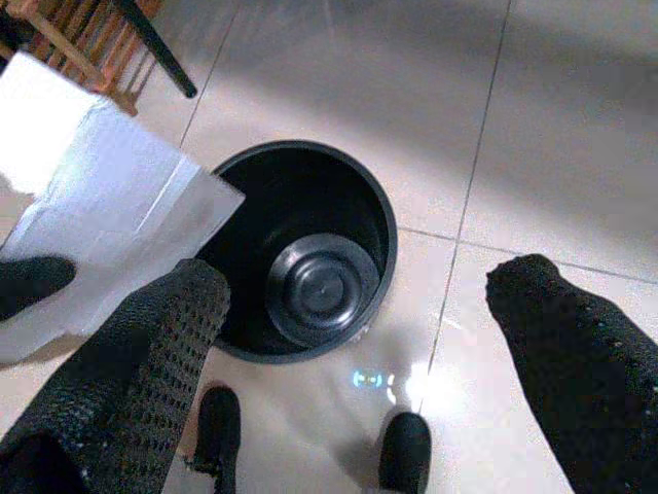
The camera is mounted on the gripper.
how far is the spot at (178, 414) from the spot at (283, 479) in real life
around 0.609 meters
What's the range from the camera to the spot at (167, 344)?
around 0.071 meters
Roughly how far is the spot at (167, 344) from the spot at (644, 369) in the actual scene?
around 0.074 meters
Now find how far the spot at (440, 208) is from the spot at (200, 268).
around 0.624 meters
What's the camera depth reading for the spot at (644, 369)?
around 0.059 meters
